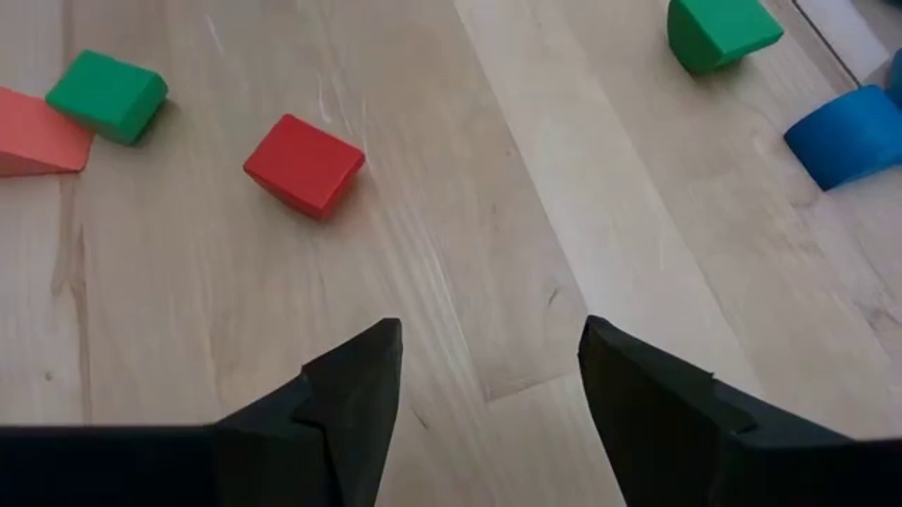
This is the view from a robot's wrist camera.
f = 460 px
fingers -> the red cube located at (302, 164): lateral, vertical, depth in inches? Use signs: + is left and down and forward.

[2.7, -1.1, 3.2]

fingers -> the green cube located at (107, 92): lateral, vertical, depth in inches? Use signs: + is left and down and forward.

[6.2, -2.1, 4.2]

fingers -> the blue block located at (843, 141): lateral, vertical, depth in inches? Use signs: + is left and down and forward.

[-5.5, -1.4, 3.3]

